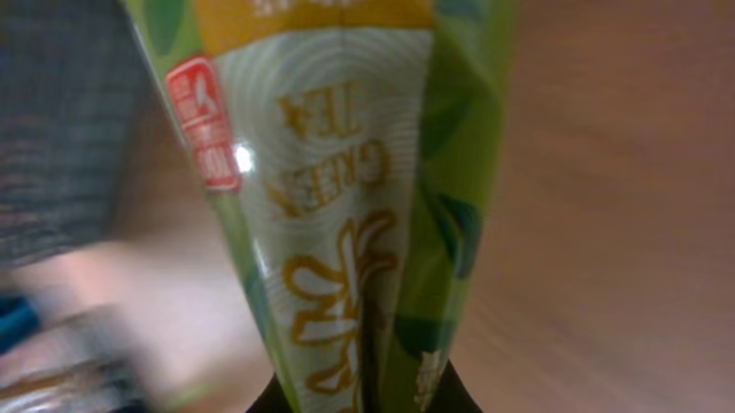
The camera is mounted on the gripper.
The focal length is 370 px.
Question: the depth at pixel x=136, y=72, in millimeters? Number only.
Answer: 454

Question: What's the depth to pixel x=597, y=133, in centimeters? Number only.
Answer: 22.6

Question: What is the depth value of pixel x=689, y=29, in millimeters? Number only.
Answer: 204

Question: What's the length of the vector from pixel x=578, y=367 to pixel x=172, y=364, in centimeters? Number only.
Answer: 44.2

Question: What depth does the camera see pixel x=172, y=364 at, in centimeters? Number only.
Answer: 45.4

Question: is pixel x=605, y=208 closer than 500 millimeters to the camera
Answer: yes

